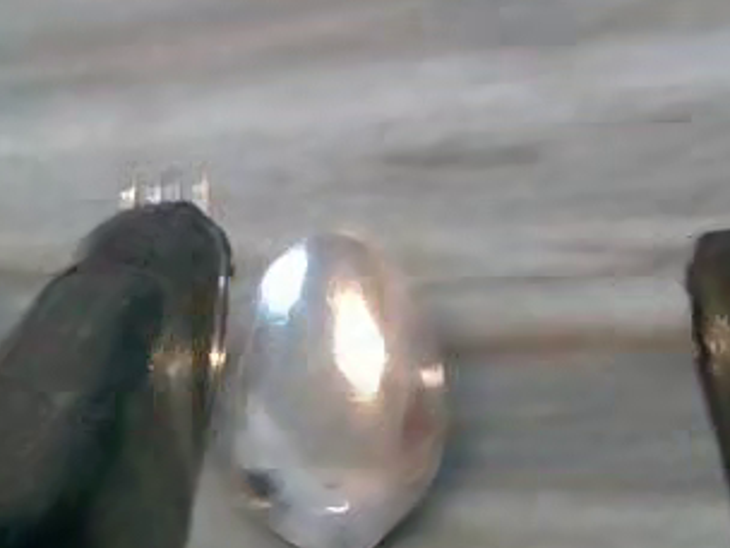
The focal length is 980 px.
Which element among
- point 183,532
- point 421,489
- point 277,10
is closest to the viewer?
point 183,532

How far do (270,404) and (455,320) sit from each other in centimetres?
5.0

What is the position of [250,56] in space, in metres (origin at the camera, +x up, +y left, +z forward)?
(0.071, 0.037, 0.317)

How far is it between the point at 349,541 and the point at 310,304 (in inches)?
1.59

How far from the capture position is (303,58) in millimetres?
309

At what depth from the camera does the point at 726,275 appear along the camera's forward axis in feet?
0.31

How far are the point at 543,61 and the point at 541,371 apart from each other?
12.6 cm

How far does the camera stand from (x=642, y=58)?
0.27 m

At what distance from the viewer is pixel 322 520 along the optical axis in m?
0.16

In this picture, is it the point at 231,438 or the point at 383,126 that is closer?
the point at 231,438

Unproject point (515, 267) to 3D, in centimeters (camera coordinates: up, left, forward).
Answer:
(0.2, -3.2, 20.9)

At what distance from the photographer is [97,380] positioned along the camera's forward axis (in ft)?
0.22

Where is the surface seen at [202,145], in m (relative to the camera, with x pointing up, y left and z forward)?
(0.036, 0.045, 0.275)

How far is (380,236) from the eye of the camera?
0.743 feet

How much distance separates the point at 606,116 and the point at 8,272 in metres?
0.15

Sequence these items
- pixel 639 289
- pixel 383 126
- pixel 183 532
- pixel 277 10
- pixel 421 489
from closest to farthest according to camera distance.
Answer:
pixel 183 532, pixel 421 489, pixel 639 289, pixel 383 126, pixel 277 10

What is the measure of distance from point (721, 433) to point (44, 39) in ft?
1.06

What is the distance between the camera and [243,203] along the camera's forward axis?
0.813 feet

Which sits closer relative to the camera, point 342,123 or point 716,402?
point 716,402

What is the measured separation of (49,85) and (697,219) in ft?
0.72

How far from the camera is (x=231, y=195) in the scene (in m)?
0.25

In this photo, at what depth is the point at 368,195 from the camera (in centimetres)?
24.1

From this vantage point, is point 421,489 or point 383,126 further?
point 383,126
